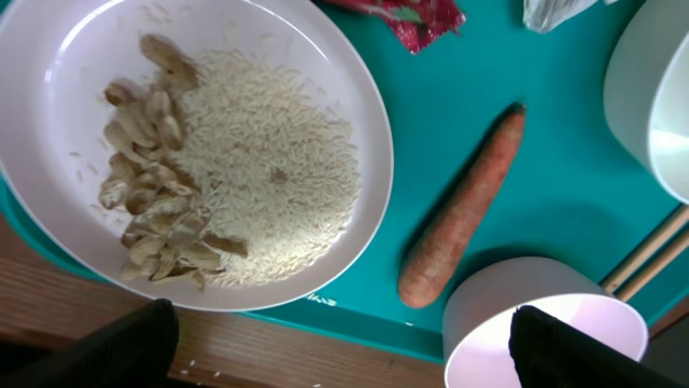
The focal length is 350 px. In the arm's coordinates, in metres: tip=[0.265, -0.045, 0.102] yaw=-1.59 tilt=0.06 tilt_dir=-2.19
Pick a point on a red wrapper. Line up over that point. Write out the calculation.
Red wrapper: at (420, 19)
Going straight down, the gripper lands at: (334, 166)
Error right in the picture ~ 0.036 m
Error up in the picture ~ 0.071 m
Picture right, in the arm's axes = (cos(yaw), sin(yaw)) = (cos(-1.59), sin(-1.59)) = (-0.019, -1.000)
Picture up, in the arm's axes = (-sin(yaw), cos(yaw)) = (1.000, -0.019)
Move = error right * picture right + error up * picture up = 0.036 * (-0.019, -1.000) + 0.071 * (1.000, -0.019) = (0.070, -0.037) m
Target = tip + move = (0.265, -0.045) + (0.070, -0.037) = (0.335, -0.082) m
Distance to move = sqrt(0.070**2 + (-0.037)**2) = 0.079 m
Already lined up (within 0.02 m)? 0.079 >= 0.02, so no
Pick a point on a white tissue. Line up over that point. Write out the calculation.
White tissue: at (546, 21)
Going straight down, the gripper lands at: (334, 166)
Error right in the picture ~ 0.091 m
Error up in the picture ~ 0.072 m
Picture right, in the arm's axes = (cos(yaw), sin(yaw)) = (cos(-1.59), sin(-1.59)) = (-0.019, -1.000)
Picture up, in the arm's axes = (-sin(yaw), cos(yaw)) = (1.000, -0.019)
Move = error right * picture right + error up * picture up = 0.091 * (-0.019, -1.000) + 0.072 * (1.000, -0.019) = (0.070, -0.092) m
Target = tip + move = (0.265, -0.045) + (0.070, -0.092) = (0.335, -0.137) m
Distance to move = sqrt(0.070**2 + (-0.092)**2) = 0.116 m
Already lined up (within 0.02 m)? 0.116 >= 0.02, so no
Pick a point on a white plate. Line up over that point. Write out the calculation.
White plate: at (68, 38)
Going straight down, the gripper lands at: (334, 166)
Error right in the picture ~ -0.110 m
Error up in the picture ~ 0.063 m
Picture right, in the arm's axes = (cos(yaw), sin(yaw)) = (cos(-1.59), sin(-1.59)) = (-0.019, -1.000)
Picture up, in the arm's axes = (-sin(yaw), cos(yaw)) = (1.000, -0.019)
Move = error right * picture right + error up * picture up = -0.110 * (-0.019, -1.000) + 0.063 * (1.000, -0.019) = (0.065, 0.109) m
Target = tip + move = (0.265, -0.045) + (0.065, 0.109) = (0.330, 0.064) m
Distance to move = sqrt(0.065**2 + 0.109**2) = 0.127 m
Already lined up (within 0.02 m)? 0.127 >= 0.02, so no
